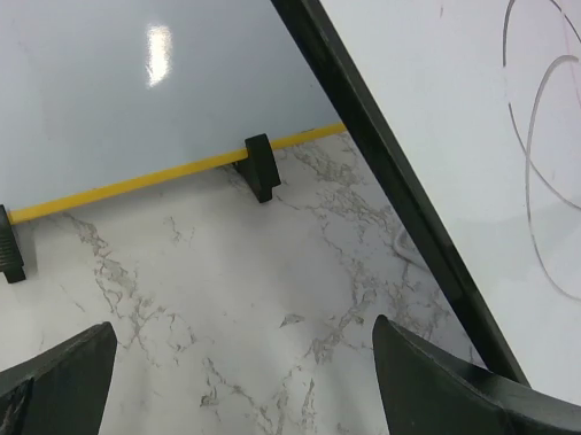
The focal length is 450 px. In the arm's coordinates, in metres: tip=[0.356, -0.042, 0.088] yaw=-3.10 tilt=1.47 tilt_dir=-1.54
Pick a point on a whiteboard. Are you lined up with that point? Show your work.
Whiteboard: pixel (17, 103)
Spot straight below the gripper: (230, 407)
Offset right in the picture ≈ -0.114 m
Offset up in the picture ≈ 0.130 m
Picture right, in the arm's axes = (cos(yaw), sin(yaw)) = (cos(-3.10), sin(-3.10)) = (-0.999, -0.042)
Picture up, in the arm's axes = (-sin(yaw), cos(yaw)) = (0.042, -0.999)
Move = offset right · picture right + offset up · picture up = -0.114 · (-0.999, -0.042) + 0.130 · (0.042, -0.999) = (0.119, -0.125) m
Goal = tip + move = (0.356, -0.042) + (0.119, -0.125) = (0.475, -0.167) m
Distance to move = √(0.119² + (-0.125)²) = 0.173 m
Lined up (within 0.02 m)? 0.173 ≥ 0.02, so no
